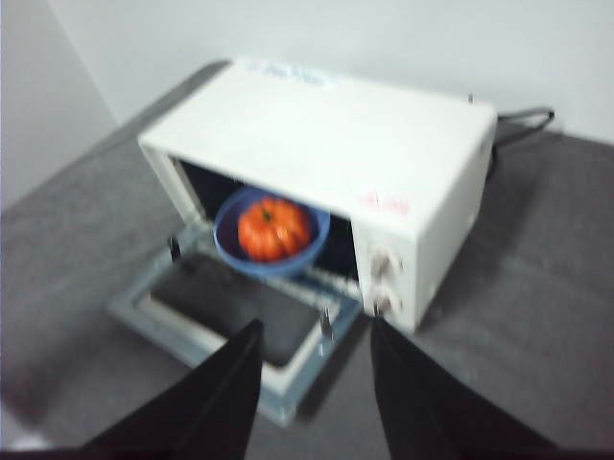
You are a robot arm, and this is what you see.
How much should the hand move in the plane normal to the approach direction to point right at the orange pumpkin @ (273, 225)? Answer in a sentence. Aligning the claw with the orange pumpkin @ (273, 225) in the gripper's frame takes 1.8 inches left and 3.8 inches down.
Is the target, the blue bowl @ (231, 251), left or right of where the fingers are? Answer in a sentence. In the photo, the blue bowl @ (231, 251) is found to the left of the gripper.
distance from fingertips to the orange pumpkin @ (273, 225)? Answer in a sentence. The separation between the fingertips and the orange pumpkin @ (273, 225) measures 13.9 inches.
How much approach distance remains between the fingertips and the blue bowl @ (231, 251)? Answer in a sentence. The gripper's remaining advance to be level with the blue bowl @ (231, 251) is 13.4 inches.
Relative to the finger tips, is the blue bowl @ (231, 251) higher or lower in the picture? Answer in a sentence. The blue bowl @ (231, 251) is higher in the picture.
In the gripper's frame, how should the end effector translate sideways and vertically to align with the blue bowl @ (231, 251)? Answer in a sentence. To center the blue bowl @ (231, 251) on the tool axis, the gripper moves 3.7 inches left and 5.0 inches down.
